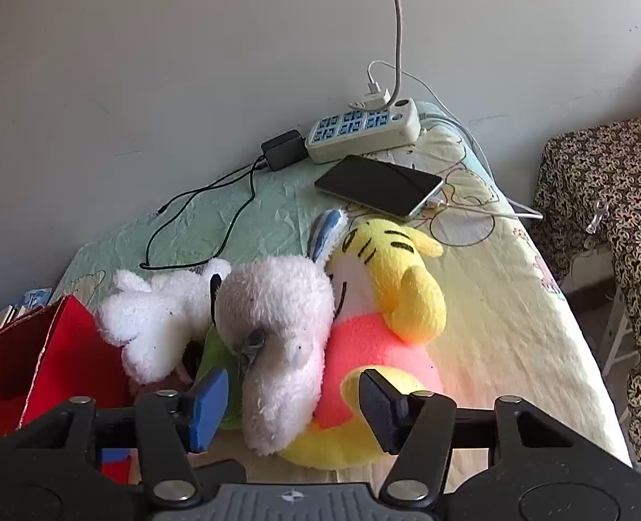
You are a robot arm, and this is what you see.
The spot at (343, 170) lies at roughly 512 mm from the camera.
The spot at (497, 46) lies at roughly 547 mm from the camera.
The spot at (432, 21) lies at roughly 524 mm from the camera.
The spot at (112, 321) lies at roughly 234 mm from the camera.
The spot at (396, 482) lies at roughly 59 mm from the camera.
